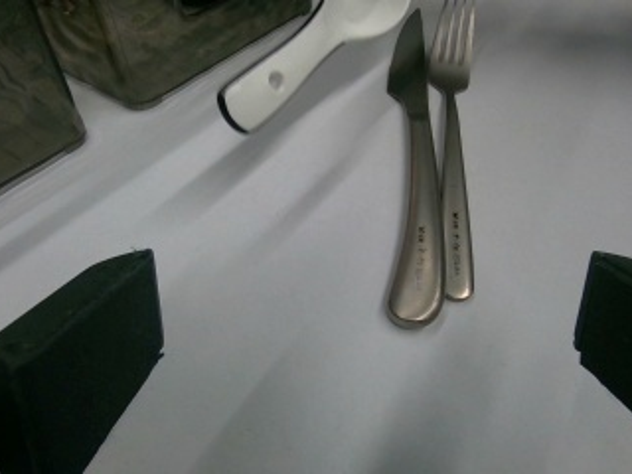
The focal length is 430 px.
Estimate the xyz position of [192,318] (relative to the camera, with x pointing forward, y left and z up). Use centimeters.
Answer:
(14.0, 4.0, -2.7)

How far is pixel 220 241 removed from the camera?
0.526 ft

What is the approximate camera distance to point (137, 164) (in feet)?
0.603

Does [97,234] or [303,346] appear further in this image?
[97,234]

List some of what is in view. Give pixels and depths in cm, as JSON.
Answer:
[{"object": "knife", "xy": [415, 245], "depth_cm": 15.7}]

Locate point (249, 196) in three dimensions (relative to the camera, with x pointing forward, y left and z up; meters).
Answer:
(0.175, 0.027, 0.016)

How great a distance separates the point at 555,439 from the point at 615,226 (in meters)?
0.101

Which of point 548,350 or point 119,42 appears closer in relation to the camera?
point 548,350

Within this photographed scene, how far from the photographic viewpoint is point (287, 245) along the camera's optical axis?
0.528ft

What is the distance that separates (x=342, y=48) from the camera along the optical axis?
0.834ft

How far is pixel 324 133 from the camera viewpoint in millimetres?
203

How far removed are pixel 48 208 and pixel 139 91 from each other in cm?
6.8

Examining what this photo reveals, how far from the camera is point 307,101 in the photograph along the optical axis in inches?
8.63

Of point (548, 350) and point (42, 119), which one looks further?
point (42, 119)

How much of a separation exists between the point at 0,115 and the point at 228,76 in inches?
4.21

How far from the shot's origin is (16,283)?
5.72 inches

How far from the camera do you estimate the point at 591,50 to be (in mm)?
274

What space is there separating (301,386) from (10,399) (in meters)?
0.087
